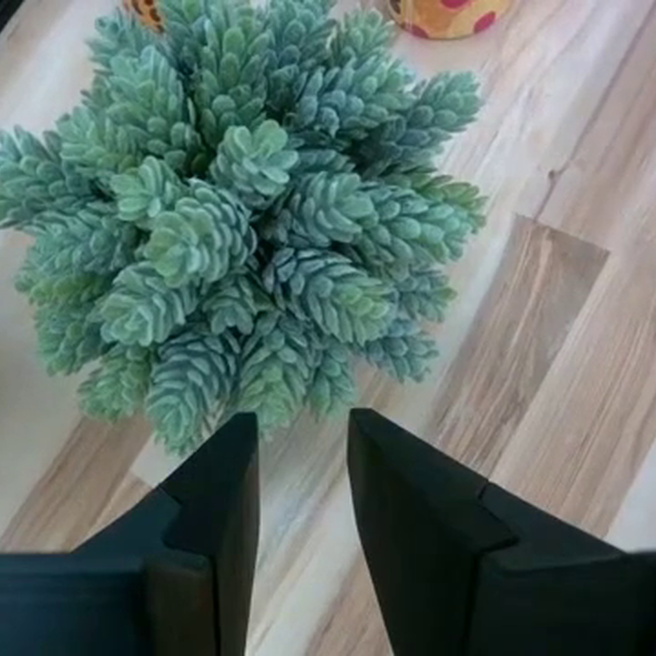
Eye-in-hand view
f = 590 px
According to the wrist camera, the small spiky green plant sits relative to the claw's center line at 3.8 cm up.
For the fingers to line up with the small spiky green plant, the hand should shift 1.4 cm left.
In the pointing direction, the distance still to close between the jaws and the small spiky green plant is 4.5 cm.
